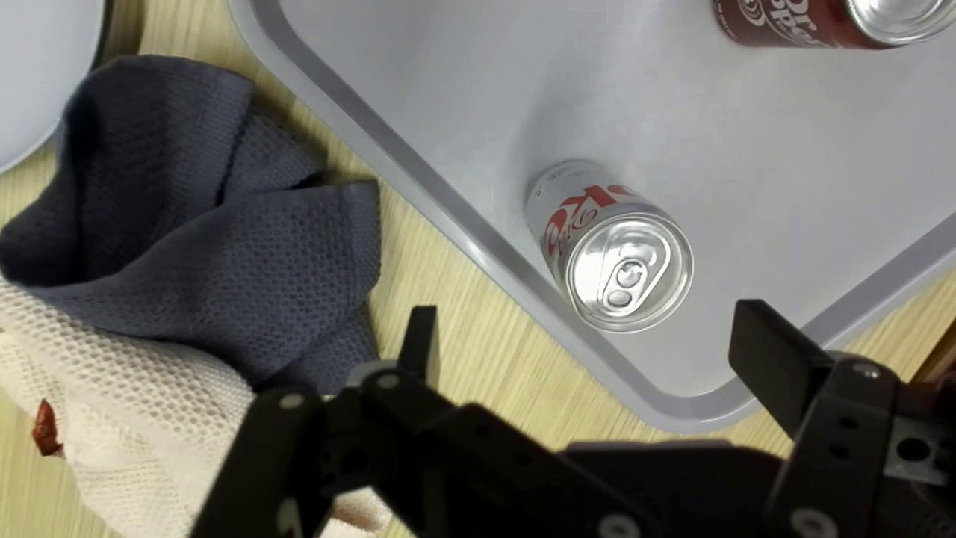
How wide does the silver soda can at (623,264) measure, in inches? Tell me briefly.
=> Around 2.0 inches across.
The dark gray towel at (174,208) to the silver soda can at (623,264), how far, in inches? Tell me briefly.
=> Straight line: 9.1 inches.
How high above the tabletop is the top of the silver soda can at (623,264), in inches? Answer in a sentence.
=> It reaches 4.2 inches.
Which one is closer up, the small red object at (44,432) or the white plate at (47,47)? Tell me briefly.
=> The white plate, it seems.
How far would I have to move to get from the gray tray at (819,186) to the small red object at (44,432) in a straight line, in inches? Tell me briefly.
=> approx 18.5 inches
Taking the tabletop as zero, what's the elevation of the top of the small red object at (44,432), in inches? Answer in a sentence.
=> It reaches 1.8 inches.
